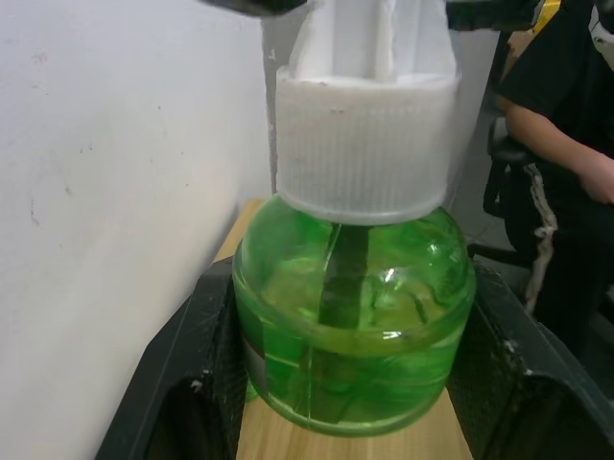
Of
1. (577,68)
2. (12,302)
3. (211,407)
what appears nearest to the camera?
(211,407)

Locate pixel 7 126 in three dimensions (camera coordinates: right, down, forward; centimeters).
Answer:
(-17.3, -6.0, 21.4)

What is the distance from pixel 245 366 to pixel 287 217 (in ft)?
0.109

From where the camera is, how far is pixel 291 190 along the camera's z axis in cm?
6.1

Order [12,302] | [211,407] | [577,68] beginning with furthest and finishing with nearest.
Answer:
[577,68], [12,302], [211,407]

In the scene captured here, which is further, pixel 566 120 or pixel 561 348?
pixel 566 120

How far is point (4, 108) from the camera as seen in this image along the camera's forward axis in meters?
0.212

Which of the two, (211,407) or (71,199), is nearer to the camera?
(211,407)

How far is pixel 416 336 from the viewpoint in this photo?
6.1 centimetres

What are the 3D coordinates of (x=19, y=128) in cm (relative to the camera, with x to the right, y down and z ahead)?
(-17.2, -6.1, 22.2)

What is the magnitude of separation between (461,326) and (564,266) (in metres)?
0.994

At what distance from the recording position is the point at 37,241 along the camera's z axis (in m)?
0.240

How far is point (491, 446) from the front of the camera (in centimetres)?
6.4

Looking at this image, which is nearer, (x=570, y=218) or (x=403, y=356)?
(x=403, y=356)

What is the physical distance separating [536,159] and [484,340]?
38.18 inches

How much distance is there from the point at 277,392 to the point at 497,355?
0.127 feet

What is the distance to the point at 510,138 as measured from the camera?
0.895 m

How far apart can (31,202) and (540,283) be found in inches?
39.77

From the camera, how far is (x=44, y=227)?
0.244 meters

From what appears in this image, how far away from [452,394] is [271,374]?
3.8 cm

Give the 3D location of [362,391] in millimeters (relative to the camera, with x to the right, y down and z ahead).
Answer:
(9, 28, 65)

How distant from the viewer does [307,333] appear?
6.1cm

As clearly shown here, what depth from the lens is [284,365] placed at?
2.58 inches
